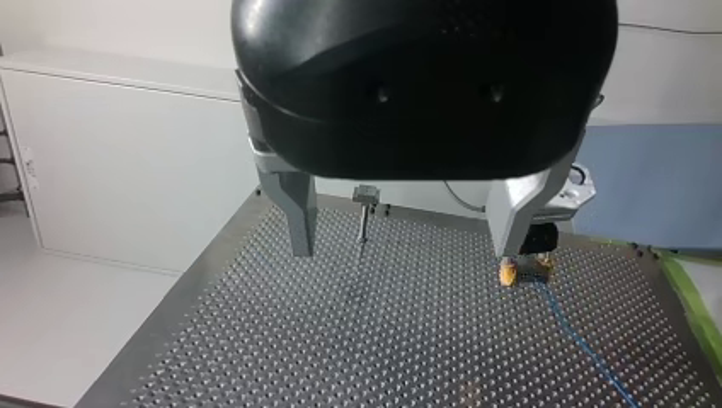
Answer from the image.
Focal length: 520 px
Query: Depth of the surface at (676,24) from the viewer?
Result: About 141.2 cm from the camera.
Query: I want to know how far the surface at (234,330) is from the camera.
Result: Close to 71.2 cm.
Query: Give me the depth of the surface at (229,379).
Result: I'd say 63.5 cm.
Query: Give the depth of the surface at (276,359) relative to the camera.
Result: Close to 67.4 cm.
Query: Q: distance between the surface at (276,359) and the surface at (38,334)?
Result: Approximately 130.0 cm.
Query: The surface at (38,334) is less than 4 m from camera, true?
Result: yes
